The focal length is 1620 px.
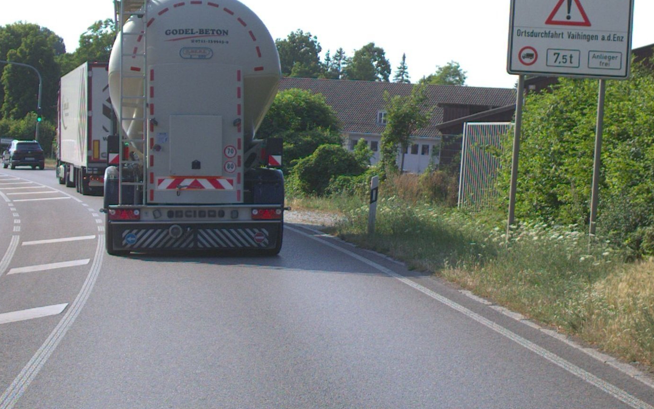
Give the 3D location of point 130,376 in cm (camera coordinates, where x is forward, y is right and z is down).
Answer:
(1092, -132, 115)

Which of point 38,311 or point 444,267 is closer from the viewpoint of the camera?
point 38,311

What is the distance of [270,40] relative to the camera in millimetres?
22890

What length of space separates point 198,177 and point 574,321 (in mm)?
9760

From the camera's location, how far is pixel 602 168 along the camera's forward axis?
25.1 meters

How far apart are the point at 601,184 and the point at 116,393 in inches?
641

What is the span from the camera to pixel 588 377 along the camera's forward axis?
1117cm

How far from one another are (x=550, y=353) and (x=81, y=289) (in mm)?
6610

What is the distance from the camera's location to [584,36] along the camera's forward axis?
1993 cm

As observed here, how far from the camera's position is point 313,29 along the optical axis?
75.2 ft

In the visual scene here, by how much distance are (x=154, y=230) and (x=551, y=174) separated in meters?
8.44

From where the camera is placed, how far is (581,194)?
25650 mm

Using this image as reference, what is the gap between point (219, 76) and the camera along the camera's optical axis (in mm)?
22479

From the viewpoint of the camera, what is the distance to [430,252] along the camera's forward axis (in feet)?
73.5

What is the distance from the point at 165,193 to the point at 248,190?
113cm

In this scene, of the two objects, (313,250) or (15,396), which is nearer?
(15,396)

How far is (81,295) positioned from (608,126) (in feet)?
35.3

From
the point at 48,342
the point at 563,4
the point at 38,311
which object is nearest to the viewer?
the point at 48,342

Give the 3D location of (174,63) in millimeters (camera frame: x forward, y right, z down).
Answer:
(22506, -2114, -1949)

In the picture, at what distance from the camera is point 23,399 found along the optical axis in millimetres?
9932

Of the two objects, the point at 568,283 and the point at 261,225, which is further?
the point at 261,225

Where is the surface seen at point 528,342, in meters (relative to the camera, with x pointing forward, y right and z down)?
(13.18, 1.64, 1.11)

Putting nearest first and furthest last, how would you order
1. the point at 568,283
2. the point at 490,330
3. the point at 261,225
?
1. the point at 490,330
2. the point at 568,283
3. the point at 261,225
